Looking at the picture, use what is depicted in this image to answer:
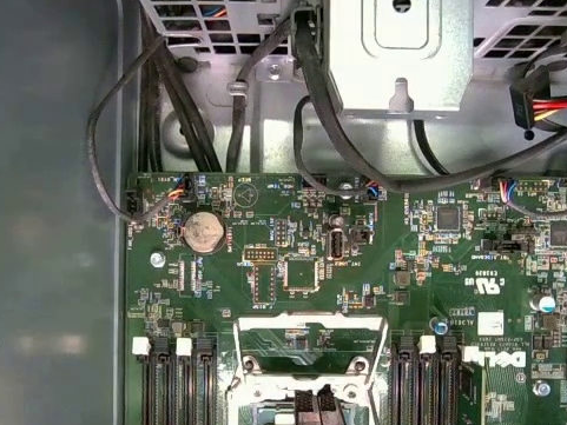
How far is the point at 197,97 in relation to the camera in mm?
258

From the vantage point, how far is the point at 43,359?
0.508 ft

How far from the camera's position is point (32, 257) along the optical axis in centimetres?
14.7

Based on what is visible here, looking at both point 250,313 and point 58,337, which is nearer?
point 58,337

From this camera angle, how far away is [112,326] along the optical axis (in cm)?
22.2

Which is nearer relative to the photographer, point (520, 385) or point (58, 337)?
point (58, 337)

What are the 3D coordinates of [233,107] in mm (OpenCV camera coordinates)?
(-26, -55, 253)

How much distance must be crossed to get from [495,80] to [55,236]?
9.04 inches

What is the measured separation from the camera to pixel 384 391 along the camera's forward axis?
0.227 m

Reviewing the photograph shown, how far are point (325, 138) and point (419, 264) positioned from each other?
8.2cm

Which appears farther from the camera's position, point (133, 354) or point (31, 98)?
point (133, 354)

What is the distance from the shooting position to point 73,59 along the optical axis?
0.183 meters

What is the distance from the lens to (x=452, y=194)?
237mm

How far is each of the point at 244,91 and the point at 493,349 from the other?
0.607ft

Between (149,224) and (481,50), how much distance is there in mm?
188

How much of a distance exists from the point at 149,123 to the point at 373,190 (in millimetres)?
124

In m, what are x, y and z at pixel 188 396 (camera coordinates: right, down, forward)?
(-0.048, 0.092, 0.227)

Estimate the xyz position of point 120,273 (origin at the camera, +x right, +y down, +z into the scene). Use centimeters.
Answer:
(-8.1, 3.1, 23.1)

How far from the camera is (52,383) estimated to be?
16.2cm

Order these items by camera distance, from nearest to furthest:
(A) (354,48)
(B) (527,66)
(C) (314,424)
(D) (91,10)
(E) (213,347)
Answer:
(C) (314,424) → (A) (354,48) → (D) (91,10) → (E) (213,347) → (B) (527,66)

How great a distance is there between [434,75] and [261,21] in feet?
0.294

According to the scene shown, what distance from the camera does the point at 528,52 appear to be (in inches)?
9.40

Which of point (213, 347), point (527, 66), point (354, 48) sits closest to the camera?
point (354, 48)
